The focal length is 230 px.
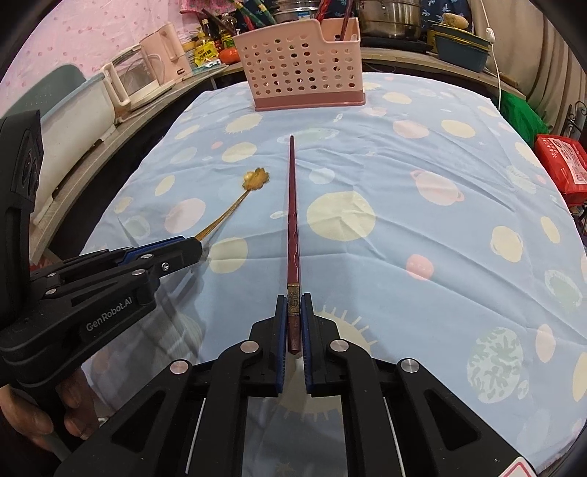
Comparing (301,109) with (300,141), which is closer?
(300,141)

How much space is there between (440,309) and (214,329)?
0.145 meters

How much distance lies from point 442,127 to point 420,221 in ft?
0.594

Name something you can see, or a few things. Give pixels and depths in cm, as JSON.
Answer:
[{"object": "dark red chopstick", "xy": [294, 220], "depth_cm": 16.9}, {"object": "pink basket", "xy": [301, 69], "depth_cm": 26.5}]

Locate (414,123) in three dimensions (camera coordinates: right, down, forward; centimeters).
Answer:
(15.5, -14.9, 23.7)

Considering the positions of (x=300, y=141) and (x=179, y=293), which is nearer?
(x=179, y=293)

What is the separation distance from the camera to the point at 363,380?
5.6cm

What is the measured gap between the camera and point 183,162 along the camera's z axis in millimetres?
285

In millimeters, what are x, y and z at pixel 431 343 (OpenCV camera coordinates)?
(80, 60, 103)

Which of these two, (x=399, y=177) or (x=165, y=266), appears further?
(x=399, y=177)

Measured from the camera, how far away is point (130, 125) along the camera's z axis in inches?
14.12

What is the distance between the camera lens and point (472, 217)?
0.471 ft

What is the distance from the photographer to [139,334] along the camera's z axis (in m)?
0.142

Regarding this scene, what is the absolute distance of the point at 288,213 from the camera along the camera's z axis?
18.3 cm

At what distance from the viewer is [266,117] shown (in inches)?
12.31

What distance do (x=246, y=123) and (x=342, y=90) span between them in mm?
155

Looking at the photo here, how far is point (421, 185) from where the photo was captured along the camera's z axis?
173mm

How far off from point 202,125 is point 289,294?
0.380 meters
